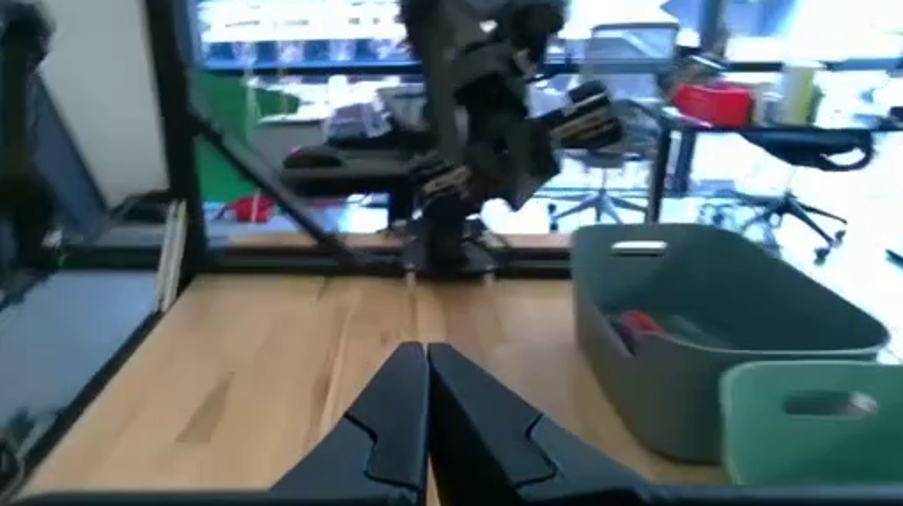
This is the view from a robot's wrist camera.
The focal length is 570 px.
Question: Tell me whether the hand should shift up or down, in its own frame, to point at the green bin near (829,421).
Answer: Down

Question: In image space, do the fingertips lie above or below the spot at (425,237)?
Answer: Below

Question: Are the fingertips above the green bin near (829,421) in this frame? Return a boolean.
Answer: True

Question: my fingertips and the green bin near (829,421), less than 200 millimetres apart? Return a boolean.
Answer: False

